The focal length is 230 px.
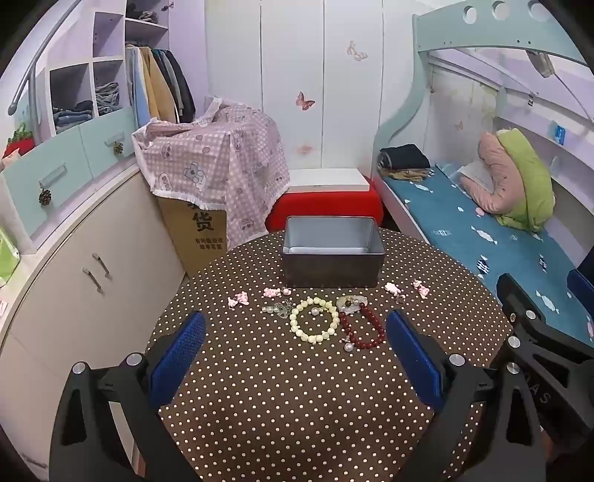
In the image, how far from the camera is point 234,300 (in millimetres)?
325

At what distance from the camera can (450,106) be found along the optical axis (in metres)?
1.22

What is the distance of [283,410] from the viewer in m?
0.21

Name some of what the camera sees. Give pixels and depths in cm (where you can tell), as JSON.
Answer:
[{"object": "round tabletop", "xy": [297, 408], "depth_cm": 20.9}, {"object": "cream bead bracelet", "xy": [314, 321]}, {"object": "dark red bead bracelet", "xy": [362, 327]}, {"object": "grey metal box", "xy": [333, 252]}]

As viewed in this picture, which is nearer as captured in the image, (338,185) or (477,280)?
(477,280)

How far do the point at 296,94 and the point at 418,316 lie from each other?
1492 mm

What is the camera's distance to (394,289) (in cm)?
32.5

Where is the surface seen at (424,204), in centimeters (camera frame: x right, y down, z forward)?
(69.5, -24.4, 111.0)

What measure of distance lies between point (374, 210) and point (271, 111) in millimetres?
953

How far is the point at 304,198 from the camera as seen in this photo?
4.479 ft

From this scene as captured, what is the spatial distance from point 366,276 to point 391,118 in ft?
4.93

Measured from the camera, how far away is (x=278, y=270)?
38.2 centimetres

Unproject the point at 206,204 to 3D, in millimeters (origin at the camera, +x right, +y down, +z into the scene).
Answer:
(-369, -179, 864)

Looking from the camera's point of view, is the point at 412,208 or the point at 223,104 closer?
the point at 412,208

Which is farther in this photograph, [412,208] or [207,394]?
[412,208]

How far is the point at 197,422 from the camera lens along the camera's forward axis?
0.19 meters

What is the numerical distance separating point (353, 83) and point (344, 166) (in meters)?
0.63

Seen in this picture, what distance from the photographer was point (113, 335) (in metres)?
0.59
